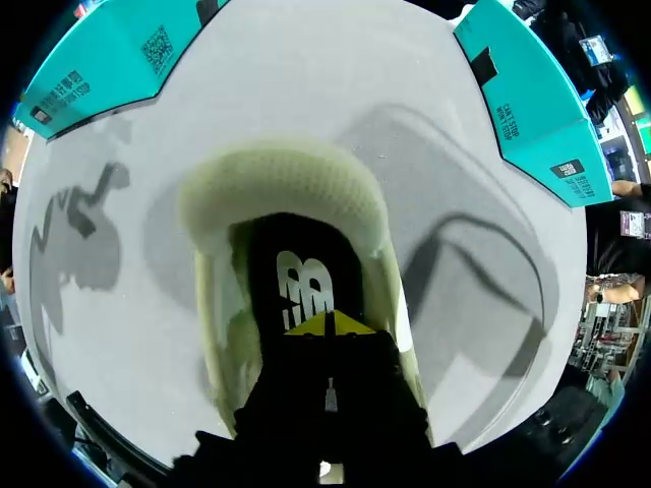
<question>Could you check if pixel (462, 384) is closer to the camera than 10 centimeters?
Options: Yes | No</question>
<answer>No</answer>
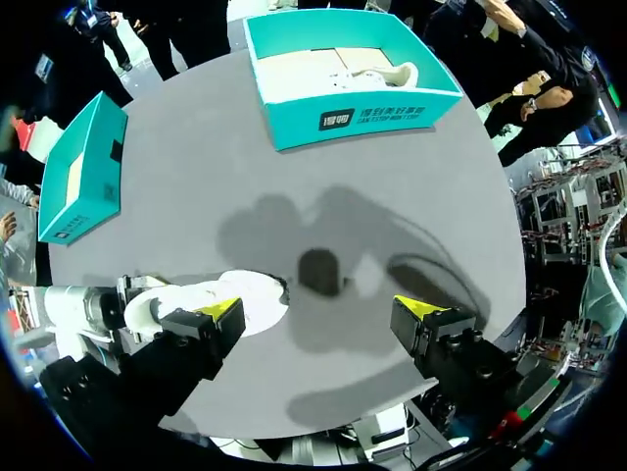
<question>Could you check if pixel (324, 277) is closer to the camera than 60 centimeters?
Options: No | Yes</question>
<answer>Yes</answer>
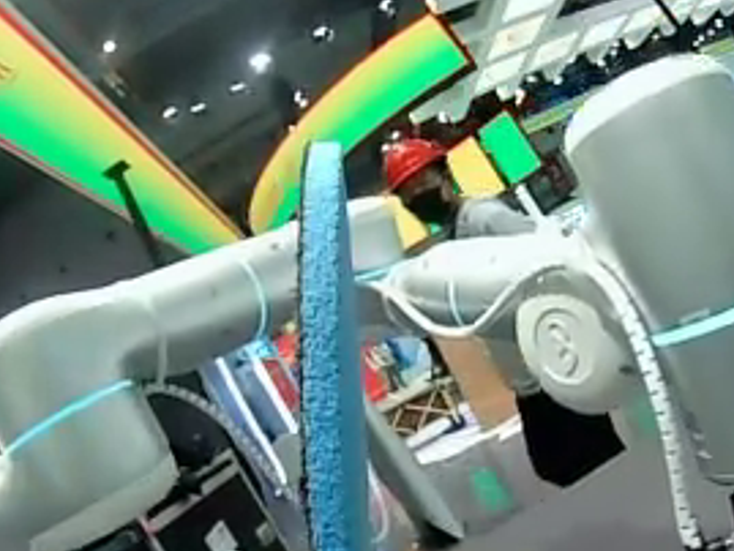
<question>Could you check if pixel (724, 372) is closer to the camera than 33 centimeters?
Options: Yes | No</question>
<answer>Yes</answer>
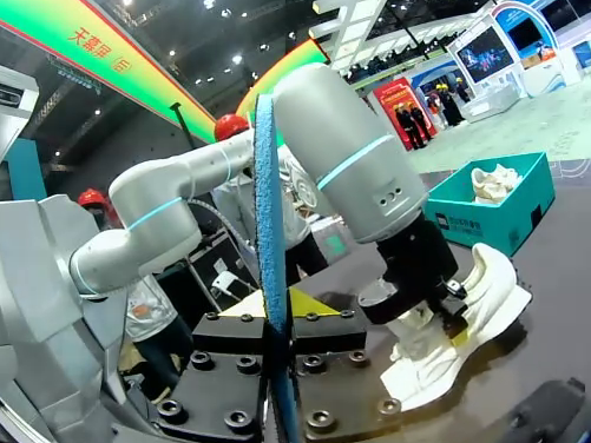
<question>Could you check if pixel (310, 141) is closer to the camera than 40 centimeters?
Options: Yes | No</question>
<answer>Yes</answer>
